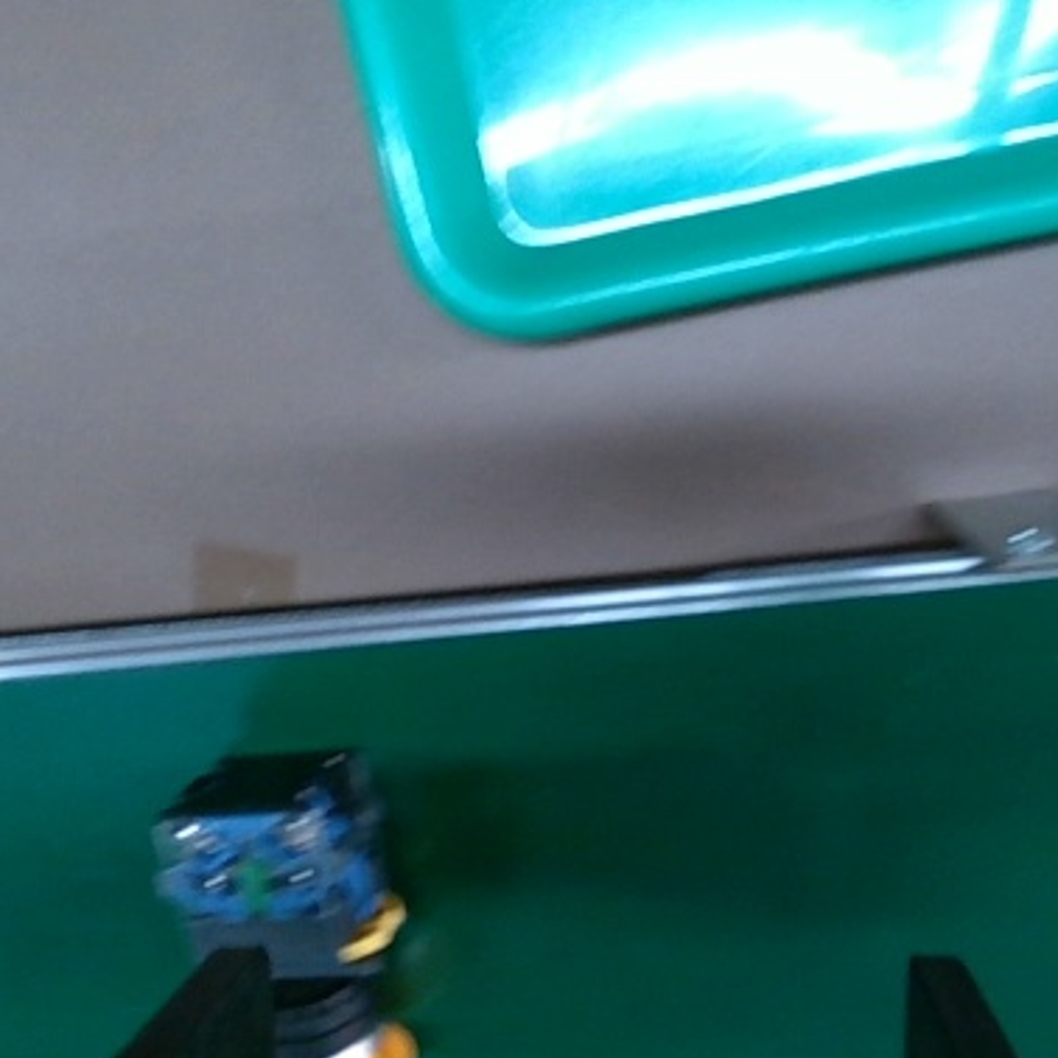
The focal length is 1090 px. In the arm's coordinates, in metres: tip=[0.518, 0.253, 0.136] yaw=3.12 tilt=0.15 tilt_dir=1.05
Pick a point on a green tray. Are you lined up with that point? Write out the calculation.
Green tray: pixel (642, 116)
Going straight down, the gripper lands at: (639, 788)
Gap right in the picture ~ -0.003 m
Gap up in the picture ~ 0.146 m
Picture right, in the arm's axes = (cos(yaw), sin(yaw)) = (cos(3.12), sin(3.12)) = (-1.000, 0.022)
Picture up, in the arm's axes = (-sin(yaw), cos(yaw)) = (-0.022, -1.000)
Move = gap right * picture right + gap up * picture up = -0.003 * (-1.000, 0.022) + 0.146 * (-0.022, -1.000) = (0.000, -0.146) m
Goal = tip + move = (0.518, 0.253) + (0.000, -0.146) = (0.518, 0.107) m
Distance to move = sqrt(0.000**2 + (-0.146)**2) = 0.146 m
Lined up (within 0.02 m)? 0.146 >= 0.02, so no
